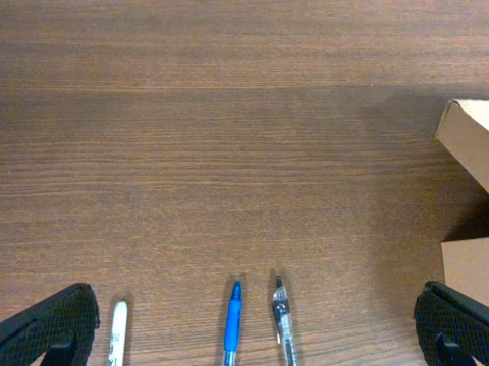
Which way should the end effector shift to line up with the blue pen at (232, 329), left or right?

left

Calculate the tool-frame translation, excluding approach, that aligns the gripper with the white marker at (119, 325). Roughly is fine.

left 12 cm; down 16 cm

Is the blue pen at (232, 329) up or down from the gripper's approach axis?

down

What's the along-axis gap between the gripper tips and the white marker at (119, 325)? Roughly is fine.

12 cm

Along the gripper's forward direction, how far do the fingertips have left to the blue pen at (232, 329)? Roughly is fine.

13 cm

